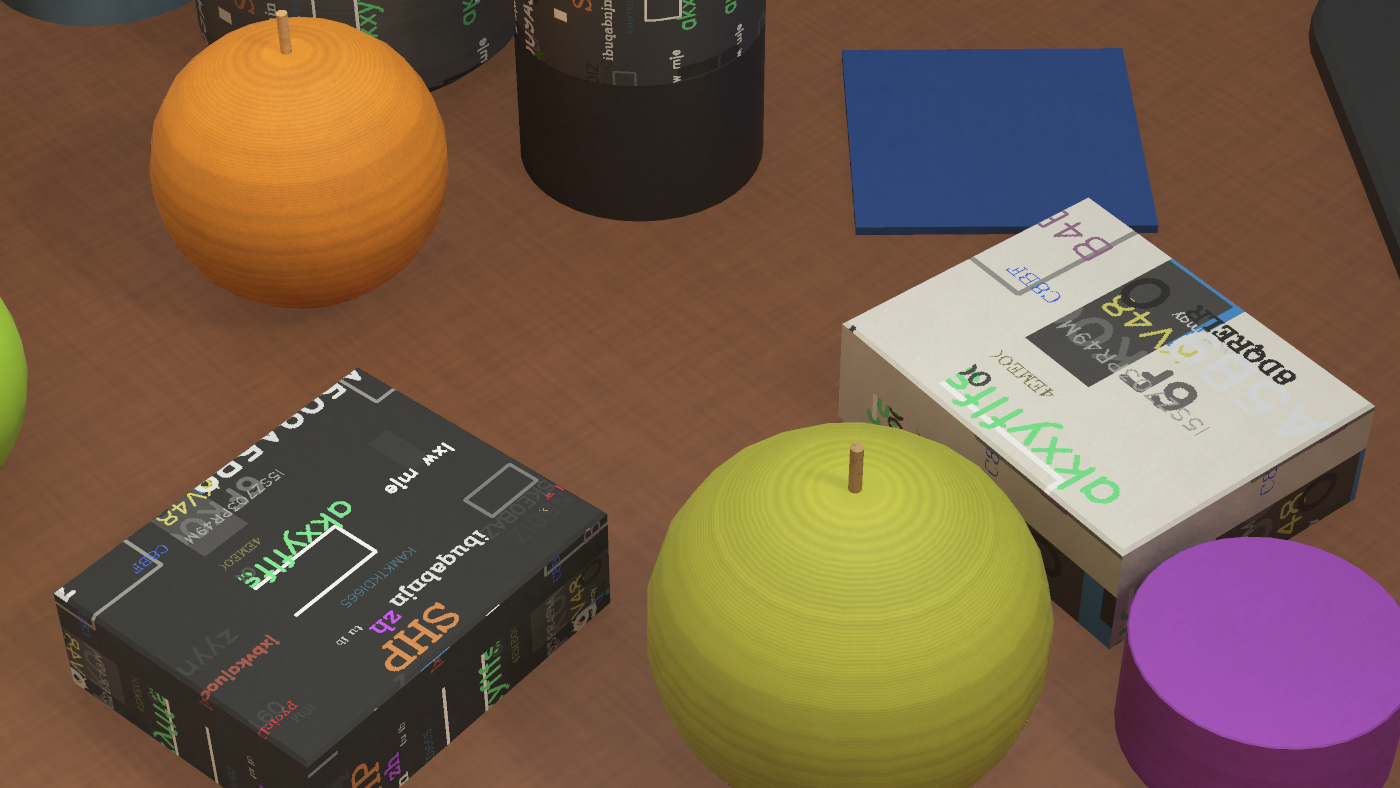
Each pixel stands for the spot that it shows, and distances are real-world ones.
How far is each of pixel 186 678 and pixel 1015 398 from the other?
17.9 centimetres

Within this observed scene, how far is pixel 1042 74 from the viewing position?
706 millimetres

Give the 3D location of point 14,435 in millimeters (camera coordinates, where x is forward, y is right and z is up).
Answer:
(582, -143, -9)

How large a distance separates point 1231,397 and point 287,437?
0.195 m

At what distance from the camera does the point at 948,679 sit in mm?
490

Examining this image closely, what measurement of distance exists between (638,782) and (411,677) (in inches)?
1.98

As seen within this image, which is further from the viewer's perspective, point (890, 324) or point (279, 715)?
point (890, 324)

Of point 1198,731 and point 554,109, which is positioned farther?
point 554,109

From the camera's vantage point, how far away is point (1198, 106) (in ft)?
2.298

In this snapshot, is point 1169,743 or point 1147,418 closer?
point 1169,743

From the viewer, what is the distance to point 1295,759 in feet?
1.689

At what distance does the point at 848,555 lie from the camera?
491 millimetres

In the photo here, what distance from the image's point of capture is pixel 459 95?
2.311 ft

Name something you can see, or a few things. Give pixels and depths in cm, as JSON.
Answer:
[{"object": "box", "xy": [337, 597], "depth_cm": 53.9}, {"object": "cylinder", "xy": [1260, 670], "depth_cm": 52.7}]

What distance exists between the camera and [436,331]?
0.638 m

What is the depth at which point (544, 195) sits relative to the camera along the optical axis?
0.675m

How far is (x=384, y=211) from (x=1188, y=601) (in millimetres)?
196

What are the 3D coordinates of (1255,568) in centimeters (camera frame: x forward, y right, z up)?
(54.6, 10.9, -3.4)
